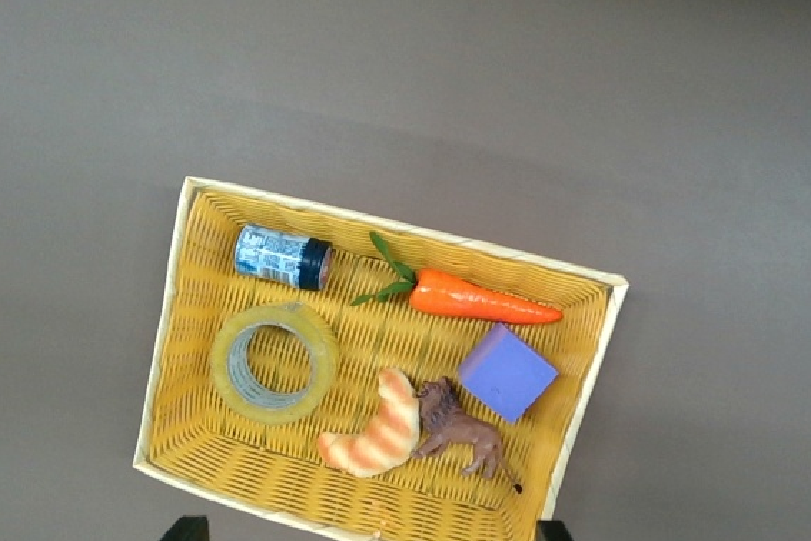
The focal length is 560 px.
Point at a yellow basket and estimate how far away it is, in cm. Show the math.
Location: (421, 511)
Endpoints: (160, 331), (575, 431)
Span in pixels = sqrt((575 - 160)^2 + (431 - 331)^2) = 427 px
Actual span: about 38.0 cm
Distance = focal length * actual span / span in pixels = 560 * 38.0 / 427 = 49.8 cm
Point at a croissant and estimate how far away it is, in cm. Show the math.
Location: (364, 454)
Endpoints: (343, 468), (415, 394)
Span in pixels = sqrt((415 - 343)^2 + (468 - 394)^2) = 103 px
Actual span: about 10.0 cm
Distance = focal length * actual span / span in pixels = 560 * 10.0 / 103 = 54.4 cm
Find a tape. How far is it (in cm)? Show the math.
Location: (265, 407)
Endpoints: (212, 371), (337, 357)
Span in pixels = sqrt((337 - 212)^2 + (371 - 357)^2) = 126 px
Actual span: about 11.5 cm
Distance = focal length * actual span / span in pixels = 560 * 11.5 / 126 = 51.1 cm
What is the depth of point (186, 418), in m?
0.557
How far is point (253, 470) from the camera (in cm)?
55.0
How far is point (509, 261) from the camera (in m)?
0.465
